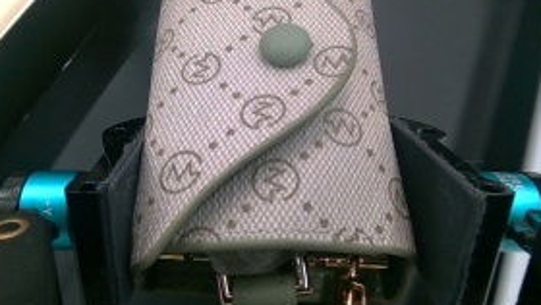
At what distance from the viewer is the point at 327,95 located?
85 mm

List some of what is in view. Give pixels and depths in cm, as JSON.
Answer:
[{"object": "grey monogrammed key pouch", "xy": [271, 95], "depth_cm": 8.3}]

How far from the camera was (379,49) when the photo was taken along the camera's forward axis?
0.163 meters

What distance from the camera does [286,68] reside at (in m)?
0.086

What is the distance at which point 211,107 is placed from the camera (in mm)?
83

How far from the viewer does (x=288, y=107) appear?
3.24 inches

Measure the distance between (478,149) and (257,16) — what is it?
0.094m

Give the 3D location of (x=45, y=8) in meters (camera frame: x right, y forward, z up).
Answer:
(-0.076, 0.134, 0.049)

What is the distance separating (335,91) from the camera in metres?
0.086

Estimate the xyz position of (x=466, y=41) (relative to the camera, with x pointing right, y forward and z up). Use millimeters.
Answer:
(74, 165, 42)

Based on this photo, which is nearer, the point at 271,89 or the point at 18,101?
the point at 271,89

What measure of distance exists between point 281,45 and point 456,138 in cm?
8.8

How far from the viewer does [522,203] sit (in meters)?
0.084

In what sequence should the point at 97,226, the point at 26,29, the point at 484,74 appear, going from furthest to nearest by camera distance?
the point at 484,74 → the point at 26,29 → the point at 97,226

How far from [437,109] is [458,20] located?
43 mm

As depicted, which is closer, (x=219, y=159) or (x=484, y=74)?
(x=219, y=159)

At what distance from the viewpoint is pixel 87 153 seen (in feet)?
0.458
